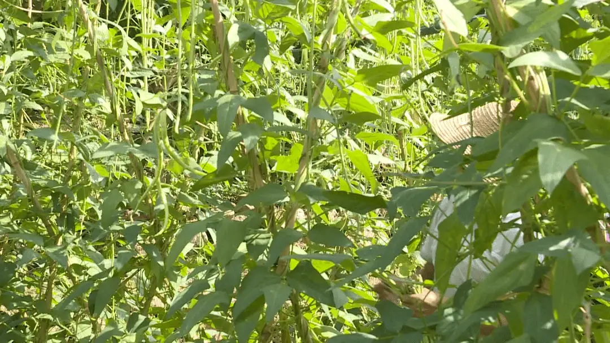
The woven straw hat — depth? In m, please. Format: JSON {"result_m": 3.45}
